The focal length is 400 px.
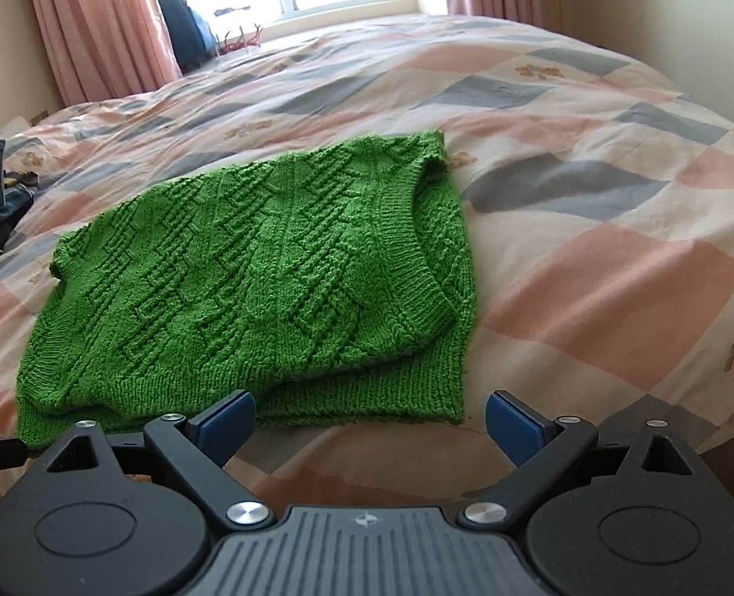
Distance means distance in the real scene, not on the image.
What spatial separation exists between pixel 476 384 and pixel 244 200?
245 millimetres

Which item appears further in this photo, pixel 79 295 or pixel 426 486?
pixel 79 295

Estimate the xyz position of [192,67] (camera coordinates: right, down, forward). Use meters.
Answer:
(-1.038, -1.379, 1.928)

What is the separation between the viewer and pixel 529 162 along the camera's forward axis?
342 mm

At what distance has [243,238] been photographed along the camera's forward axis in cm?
30.0

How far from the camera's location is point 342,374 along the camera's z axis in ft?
0.70

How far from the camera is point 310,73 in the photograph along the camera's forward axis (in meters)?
0.82

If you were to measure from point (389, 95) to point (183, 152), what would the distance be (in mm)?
353

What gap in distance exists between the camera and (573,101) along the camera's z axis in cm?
44.7

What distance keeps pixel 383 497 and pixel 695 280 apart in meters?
0.25

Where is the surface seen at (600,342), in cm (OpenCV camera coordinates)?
(13.7, 2.6, 20.5)

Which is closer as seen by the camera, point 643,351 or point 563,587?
point 563,587

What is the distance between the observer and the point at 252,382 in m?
0.20

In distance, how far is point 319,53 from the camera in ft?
3.35

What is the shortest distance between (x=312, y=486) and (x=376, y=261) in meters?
0.14

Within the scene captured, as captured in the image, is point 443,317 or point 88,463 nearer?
point 88,463

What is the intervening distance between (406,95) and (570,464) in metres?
0.58

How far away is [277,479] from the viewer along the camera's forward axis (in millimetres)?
208

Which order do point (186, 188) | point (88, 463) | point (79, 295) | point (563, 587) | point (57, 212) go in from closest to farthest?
point (563, 587) < point (88, 463) < point (79, 295) < point (186, 188) < point (57, 212)

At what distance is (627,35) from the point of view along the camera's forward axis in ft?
4.36

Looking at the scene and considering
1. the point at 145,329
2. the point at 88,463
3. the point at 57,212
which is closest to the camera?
the point at 88,463

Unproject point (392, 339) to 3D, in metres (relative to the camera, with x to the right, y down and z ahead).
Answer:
(0.013, 0.022, 0.209)
